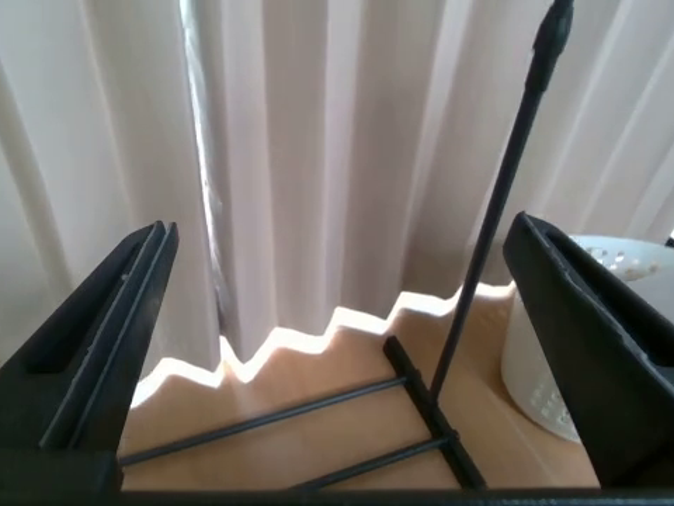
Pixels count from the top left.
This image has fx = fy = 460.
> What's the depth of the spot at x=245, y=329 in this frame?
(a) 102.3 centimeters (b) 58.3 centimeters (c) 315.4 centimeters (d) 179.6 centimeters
a
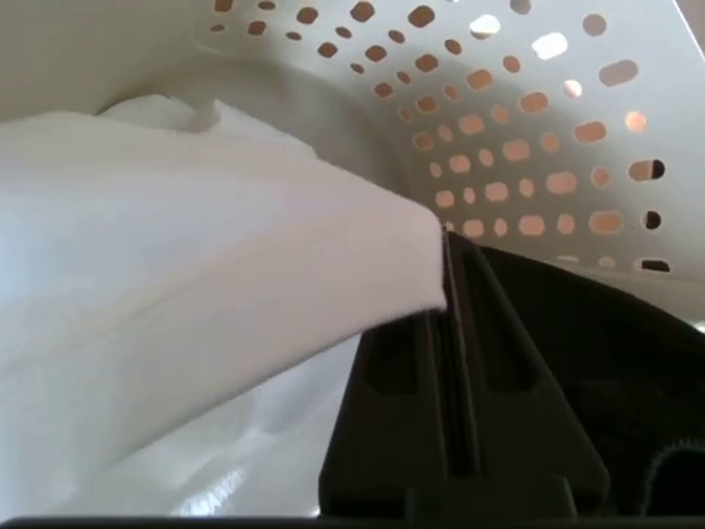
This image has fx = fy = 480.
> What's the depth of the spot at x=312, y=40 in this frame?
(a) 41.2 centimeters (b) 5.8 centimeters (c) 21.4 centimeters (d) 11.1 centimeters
a
